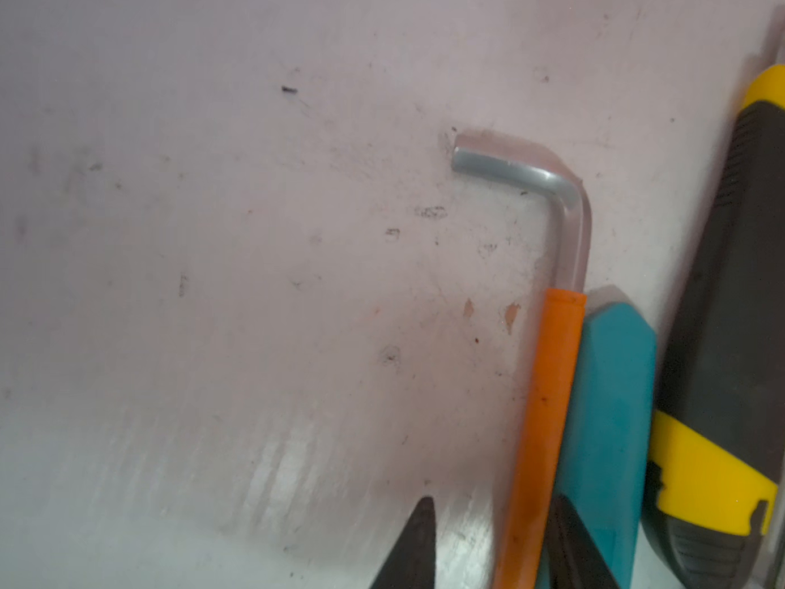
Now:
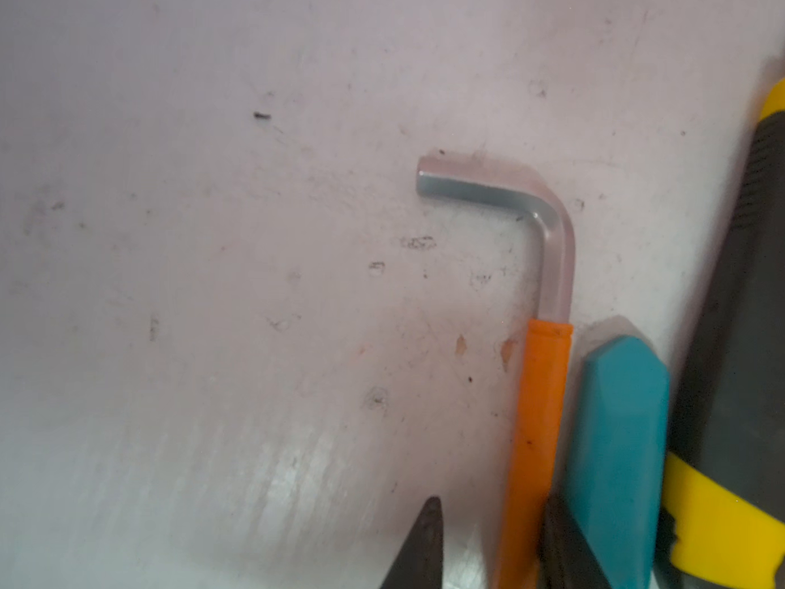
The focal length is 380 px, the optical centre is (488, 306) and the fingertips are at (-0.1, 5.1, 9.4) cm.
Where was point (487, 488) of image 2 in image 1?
[491, 443]
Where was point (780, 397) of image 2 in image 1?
[756, 357]
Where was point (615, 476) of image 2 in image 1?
[607, 430]
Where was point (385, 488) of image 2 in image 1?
[397, 440]
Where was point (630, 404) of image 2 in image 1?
[621, 365]
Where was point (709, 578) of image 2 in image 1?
[692, 520]
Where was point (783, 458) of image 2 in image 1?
[759, 411]
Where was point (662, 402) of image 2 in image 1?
[650, 364]
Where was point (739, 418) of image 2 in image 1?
[719, 375]
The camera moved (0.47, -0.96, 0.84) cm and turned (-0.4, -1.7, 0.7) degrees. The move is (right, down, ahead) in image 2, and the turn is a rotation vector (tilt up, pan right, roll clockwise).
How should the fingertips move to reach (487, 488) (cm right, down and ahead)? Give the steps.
In image 1: (491, 443)
Lens distortion: small
With the camera's turn undone = (491, 443) rotated by (0.4, 1.7, -0.7) degrees = (504, 440)
Disparity in y = 440 - 488 = -48 px
Pixels from centre = 440 - 306 = 134 px
Depth = (focal length × move down - pixels from centre × move ahead) / disparity = (380 × (-0.96) - 134 × 0.84) / (-48) = (-364.8 - 112.56) / (-48) = -477.36 / (-48) = 9.9 cm
Right of the camera ≈ 0.0 cm
Down from the camera ≈ 4.5 cm
Offset = (right, down, depth) - fingertips = (0.0, 4.5, 9.9) - (-0.1, 5.1, 9.4) = (0.1, -0.6, 0.5) cm
If I closed now, would that point be between the fingertips? maybe
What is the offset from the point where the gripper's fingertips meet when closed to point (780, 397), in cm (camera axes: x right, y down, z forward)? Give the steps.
In image 1: (756, 357)
Lens distortion: small
With the camera's turn undone = (756, 357) rotated by (0.4, 1.7, -0.7) degrees = (774, 352)
Disparity in y = 352 - 397 = -45 px
Pixels from centre = 352 - 306 = 46 px
Depth = (focal length × move down - pixels from centre × move ahead) / disparity = (380 × (-0.96) - 46 × 0.84) / (-45) = (-364.8 - 38.64) / (-45) = -403.44 / (-45) = 9.0 cm
Right of the camera ≈ 6.9 cm
Down from the camera ≈ 2.0 cm
Offset = (right, down, depth) - fingertips = (6.9, 2.0, 9.0) - (-0.1, 5.1, 9.4) = (7.0, -3.1, -0.4) cm
If I closed now, would that point be between the fingertips? no
